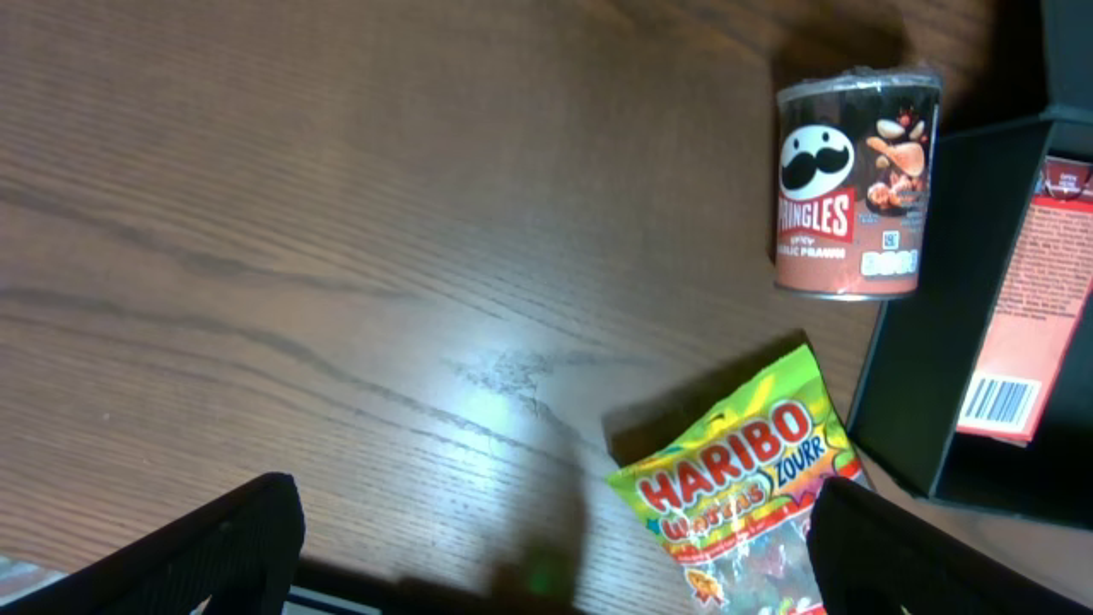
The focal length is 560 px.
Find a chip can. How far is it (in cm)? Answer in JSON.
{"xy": [859, 118], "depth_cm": 24.6}
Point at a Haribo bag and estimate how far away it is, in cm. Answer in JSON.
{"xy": [719, 494], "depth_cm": 32.5}
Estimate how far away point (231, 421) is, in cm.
36.5
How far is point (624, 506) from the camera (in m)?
0.360
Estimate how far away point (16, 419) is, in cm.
37.4
